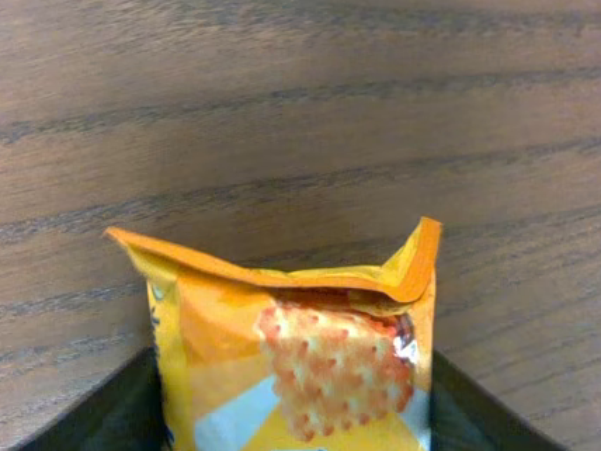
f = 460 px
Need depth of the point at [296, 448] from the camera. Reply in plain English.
The point at [296, 448] lies at roughly 7.2 cm from the camera.
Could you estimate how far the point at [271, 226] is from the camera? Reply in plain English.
The point at [271, 226] is at a depth of 10.4 cm.
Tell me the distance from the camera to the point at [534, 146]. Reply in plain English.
The point at [534, 146] lies at roughly 10.8 cm from the camera.
